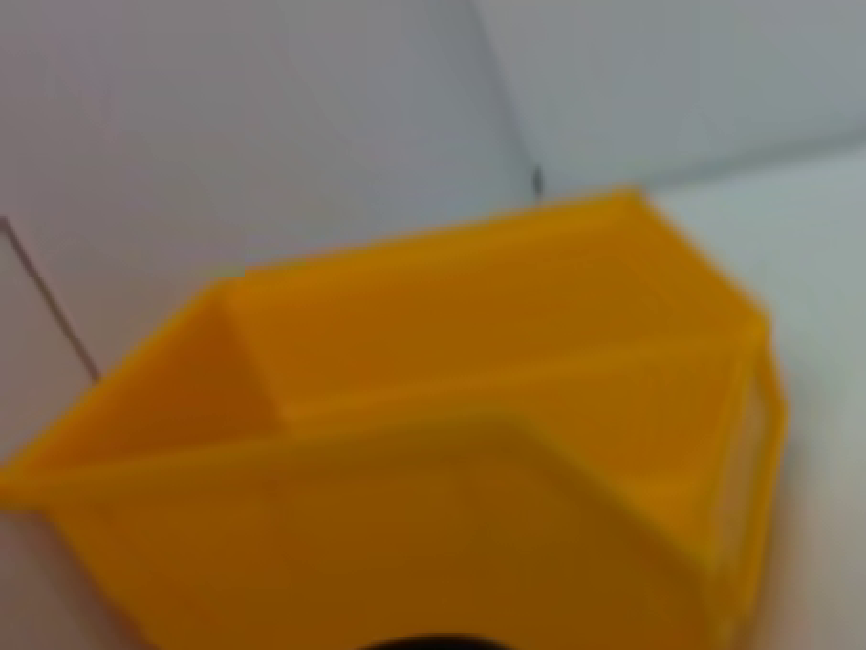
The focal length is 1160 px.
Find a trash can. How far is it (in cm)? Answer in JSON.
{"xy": [442, 486], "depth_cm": 31.9}
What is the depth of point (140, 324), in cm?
44.1
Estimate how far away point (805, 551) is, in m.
0.416
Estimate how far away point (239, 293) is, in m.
0.465
